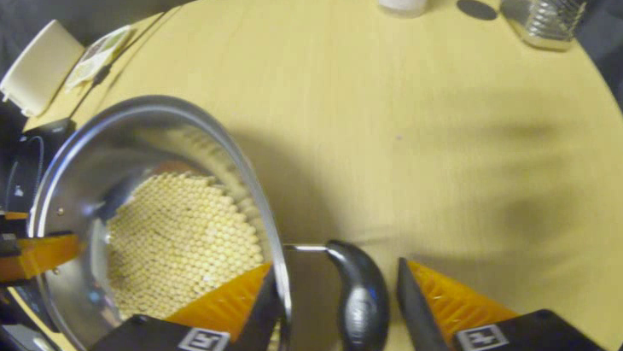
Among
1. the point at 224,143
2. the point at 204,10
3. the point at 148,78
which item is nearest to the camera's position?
the point at 224,143

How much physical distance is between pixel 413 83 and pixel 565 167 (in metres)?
0.163

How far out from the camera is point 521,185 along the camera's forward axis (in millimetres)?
163

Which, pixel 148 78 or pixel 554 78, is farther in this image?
pixel 148 78

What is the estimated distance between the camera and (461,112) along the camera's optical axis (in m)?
0.197

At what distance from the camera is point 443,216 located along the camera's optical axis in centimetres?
17.2

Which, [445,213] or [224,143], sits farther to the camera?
[445,213]

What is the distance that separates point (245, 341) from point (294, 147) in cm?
16.9

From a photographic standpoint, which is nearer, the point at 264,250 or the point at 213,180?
the point at 264,250

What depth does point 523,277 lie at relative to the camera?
5.46 inches

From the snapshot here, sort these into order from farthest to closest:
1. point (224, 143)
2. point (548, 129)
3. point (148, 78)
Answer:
point (148, 78) > point (548, 129) > point (224, 143)

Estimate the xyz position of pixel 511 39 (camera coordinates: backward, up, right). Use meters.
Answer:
(-0.213, 0.172, 0.224)

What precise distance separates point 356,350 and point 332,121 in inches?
7.32

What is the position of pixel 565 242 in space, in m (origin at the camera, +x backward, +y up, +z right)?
(-0.136, -0.065, 0.191)

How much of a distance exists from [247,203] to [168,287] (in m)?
0.109

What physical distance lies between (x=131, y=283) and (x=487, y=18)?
0.501m

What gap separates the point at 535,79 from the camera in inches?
7.46

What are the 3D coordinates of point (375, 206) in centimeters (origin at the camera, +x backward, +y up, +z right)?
(-18.6, -2.5, 4.4)

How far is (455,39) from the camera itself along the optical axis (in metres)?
0.228

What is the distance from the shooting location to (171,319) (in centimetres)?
8.2

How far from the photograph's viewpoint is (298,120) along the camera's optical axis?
0.229m

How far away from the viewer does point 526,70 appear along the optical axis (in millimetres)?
196

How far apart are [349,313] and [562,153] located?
0.727ft
